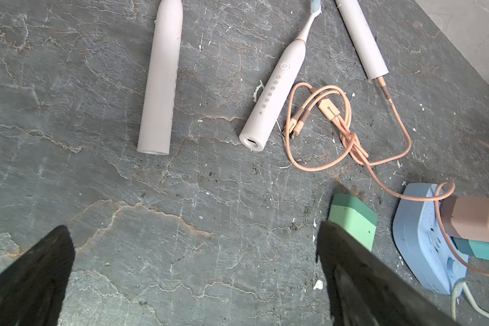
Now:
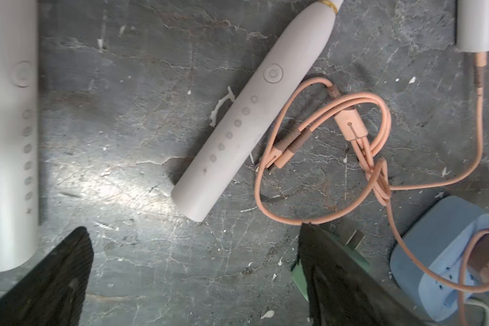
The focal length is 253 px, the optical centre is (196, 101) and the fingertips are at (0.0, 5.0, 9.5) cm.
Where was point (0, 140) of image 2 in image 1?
[167, 69]
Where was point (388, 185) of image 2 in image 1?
[364, 153]
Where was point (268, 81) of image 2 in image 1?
[282, 68]
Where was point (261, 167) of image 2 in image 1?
[286, 133]
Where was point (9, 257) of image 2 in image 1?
[162, 144]
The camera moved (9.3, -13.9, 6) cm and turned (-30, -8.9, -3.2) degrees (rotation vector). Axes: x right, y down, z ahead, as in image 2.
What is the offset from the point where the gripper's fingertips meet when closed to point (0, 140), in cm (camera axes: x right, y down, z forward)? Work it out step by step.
In image 1: (167, 69)
Lens distortion: small
With the camera's turn undone = (167, 69) rotated by (30, 8.9, 3.2) degrees = (212, -91)
Shift in y = -91 - 140 = -231 px
Pixels from centre = -91 - 101 = -192 px
Depth = (focal length * move down - pixels from centre * move ahead) / shift = (253 * (-13.9) - (-192) * 6) / (-231) = (-3516.7 - (-1152)) / (-231) = -2364.7 / (-231) = 10.2 cm
Right of the camera = (x - centre x) * depth / focal length = (0 - 196) * 10.2 / 253 = -7.9 cm
Down from the camera = (y - centre y) * depth / focal length = (140 - 101) * 10.2 / 253 = 1.6 cm
Offset = (right, down, depth) - fingertips = (-7.9, 1.6, 10.2) - (0.0, 5.0, 9.5) = (-7.9, -3.4, 0.7) cm
Between the fingers? no
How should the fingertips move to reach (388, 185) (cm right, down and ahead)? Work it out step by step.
In image 1: (364, 153)
Lens distortion: small
With the camera's turn undone = (364, 153) rotated by (30, 8.9, 3.2) degrees = (433, 27)
Shift in y = 27 - 185 = -158 px
Pixels from centre = 27 - 101 = -74 px
Depth = (focal length * move down - pixels from centre * move ahead) / shift = (253 * (-13.9) - (-74) * 6) / (-158) = (-3516.7 - (-444)) / (-158) = -3072.7 / (-158) = 19.4 cm
Right of the camera ≈ 14.7 cm
Down from the camera ≈ 6.1 cm
Offset = (right, down, depth) - fingertips = (14.7, 6.1, 19.4) - (0.0, 5.0, 9.5) = (14.7, 1.1, 9.9) cm
Between the fingers? no
